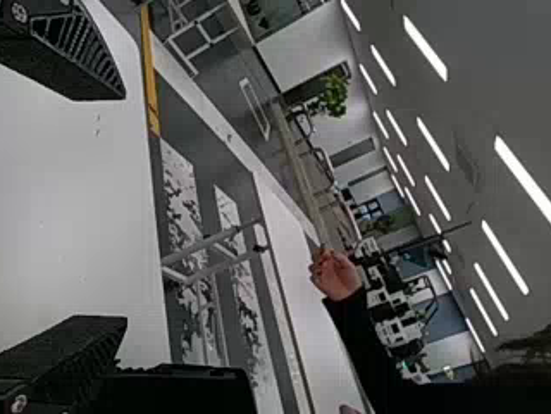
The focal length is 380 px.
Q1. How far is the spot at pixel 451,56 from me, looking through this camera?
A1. Roughly 4.60 m from the viewpoint.

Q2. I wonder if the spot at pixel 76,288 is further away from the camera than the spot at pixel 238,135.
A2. no

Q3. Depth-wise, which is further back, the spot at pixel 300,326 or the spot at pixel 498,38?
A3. The spot at pixel 498,38 is further.

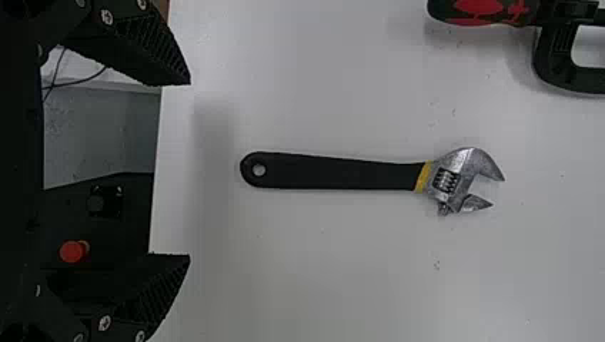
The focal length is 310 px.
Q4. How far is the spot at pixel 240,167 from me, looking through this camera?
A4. Roughly 0.22 m from the viewpoint.

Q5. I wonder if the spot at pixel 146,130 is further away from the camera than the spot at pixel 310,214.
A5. yes

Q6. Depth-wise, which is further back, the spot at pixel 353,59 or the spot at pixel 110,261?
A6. The spot at pixel 110,261 is further.

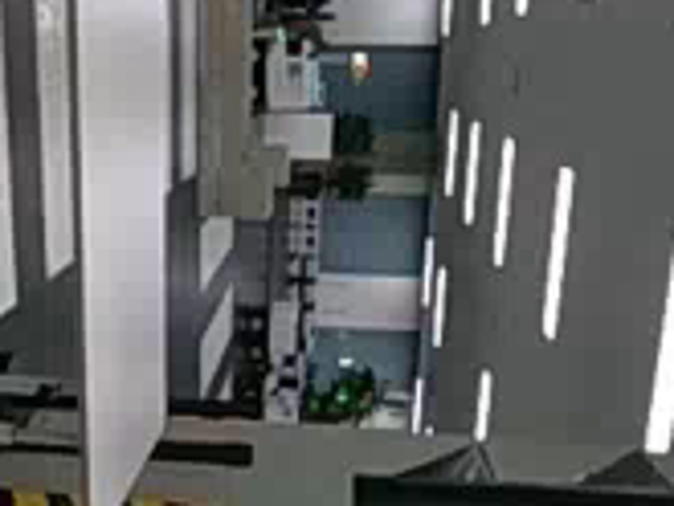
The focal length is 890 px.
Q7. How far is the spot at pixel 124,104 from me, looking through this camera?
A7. Roughly 1.48 m from the viewpoint.

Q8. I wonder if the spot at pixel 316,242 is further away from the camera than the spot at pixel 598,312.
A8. yes

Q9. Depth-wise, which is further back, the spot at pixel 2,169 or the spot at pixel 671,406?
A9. The spot at pixel 671,406 is further.

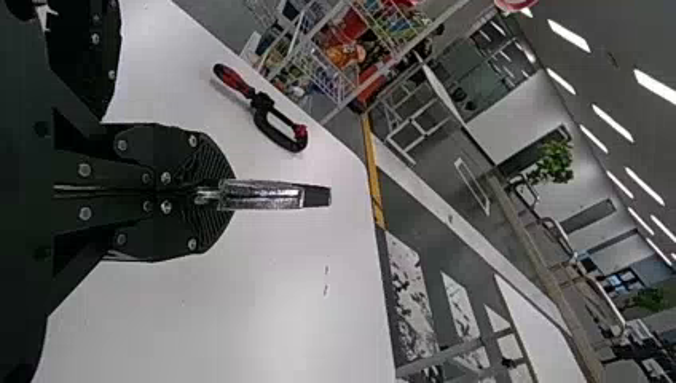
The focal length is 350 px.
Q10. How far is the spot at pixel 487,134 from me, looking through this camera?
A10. Roughly 7.44 m from the viewpoint.

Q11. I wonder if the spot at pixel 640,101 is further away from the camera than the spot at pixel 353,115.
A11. yes

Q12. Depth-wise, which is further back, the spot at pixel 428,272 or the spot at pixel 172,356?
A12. The spot at pixel 428,272 is further.

